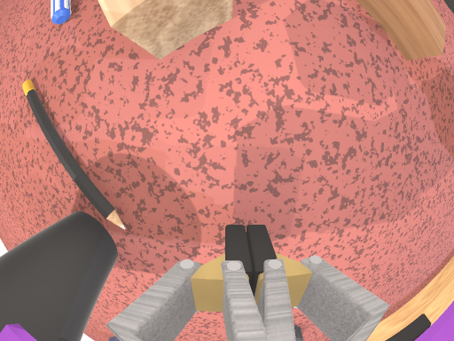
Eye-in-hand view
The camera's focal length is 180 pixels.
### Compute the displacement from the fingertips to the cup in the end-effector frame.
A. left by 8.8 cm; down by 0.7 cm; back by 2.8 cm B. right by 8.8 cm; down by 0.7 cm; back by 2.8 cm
A. left by 8.8 cm; down by 0.7 cm; back by 2.8 cm

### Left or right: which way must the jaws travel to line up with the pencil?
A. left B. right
A. left

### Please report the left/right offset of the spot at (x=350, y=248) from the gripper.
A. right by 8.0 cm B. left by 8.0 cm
A. right by 8.0 cm

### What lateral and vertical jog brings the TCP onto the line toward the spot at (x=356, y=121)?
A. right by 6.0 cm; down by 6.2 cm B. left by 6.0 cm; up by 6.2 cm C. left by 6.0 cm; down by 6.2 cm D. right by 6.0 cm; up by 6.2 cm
D. right by 6.0 cm; up by 6.2 cm

